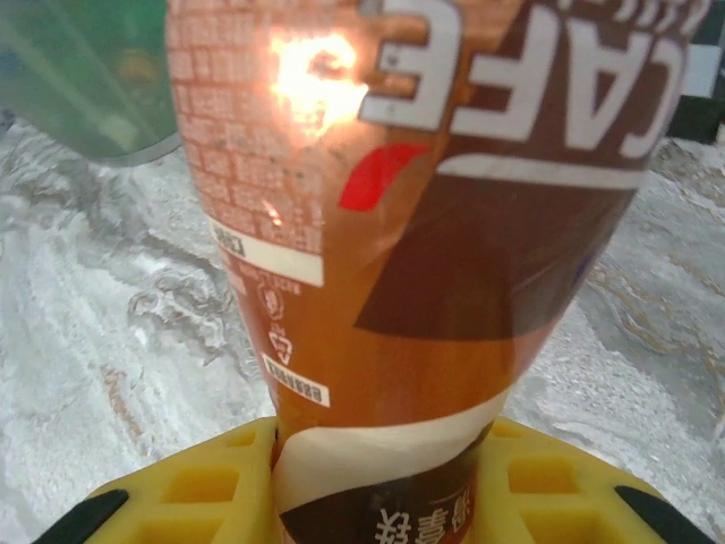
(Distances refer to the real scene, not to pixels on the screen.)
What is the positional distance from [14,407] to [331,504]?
42.0 centimetres

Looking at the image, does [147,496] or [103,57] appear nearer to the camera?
[147,496]

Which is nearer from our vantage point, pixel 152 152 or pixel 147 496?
pixel 147 496

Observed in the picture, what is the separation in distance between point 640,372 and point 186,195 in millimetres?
375

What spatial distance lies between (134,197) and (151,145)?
0.052 m

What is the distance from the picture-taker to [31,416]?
0.355 m

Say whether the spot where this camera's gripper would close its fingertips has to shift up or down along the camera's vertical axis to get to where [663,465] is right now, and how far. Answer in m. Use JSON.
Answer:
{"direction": "down", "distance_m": 0.068}

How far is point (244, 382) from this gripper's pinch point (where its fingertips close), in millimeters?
244

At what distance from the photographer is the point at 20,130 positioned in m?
0.507

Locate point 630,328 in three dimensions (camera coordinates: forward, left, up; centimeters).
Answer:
(26.5, -16.1, -3.4)

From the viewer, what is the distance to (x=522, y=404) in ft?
0.869

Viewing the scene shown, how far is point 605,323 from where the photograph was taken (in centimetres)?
26.9

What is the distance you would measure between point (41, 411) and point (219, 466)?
0.378m

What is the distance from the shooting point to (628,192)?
0.052 metres

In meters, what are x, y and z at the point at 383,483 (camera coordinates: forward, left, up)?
(0.060, -0.003, -0.029)

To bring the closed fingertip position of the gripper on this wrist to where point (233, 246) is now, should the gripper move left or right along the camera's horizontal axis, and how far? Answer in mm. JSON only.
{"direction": "left", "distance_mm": 17}

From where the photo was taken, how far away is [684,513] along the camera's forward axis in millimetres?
226

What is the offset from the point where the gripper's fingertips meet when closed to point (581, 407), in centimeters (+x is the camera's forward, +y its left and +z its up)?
(16.3, -12.6, -4.3)

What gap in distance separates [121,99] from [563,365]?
0.389 meters

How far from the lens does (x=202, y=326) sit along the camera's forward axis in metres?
0.344

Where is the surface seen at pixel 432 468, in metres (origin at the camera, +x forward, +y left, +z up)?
(0.062, -0.010, -0.027)

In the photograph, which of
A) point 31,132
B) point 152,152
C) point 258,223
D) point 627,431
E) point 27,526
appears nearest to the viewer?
point 258,223

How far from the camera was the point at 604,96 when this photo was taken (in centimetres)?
4.5

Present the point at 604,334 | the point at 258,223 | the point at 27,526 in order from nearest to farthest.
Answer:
the point at 258,223 → the point at 604,334 → the point at 27,526

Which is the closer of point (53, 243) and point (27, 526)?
point (27, 526)

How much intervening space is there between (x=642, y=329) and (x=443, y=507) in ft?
0.818

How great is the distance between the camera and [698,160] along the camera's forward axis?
0.291 meters
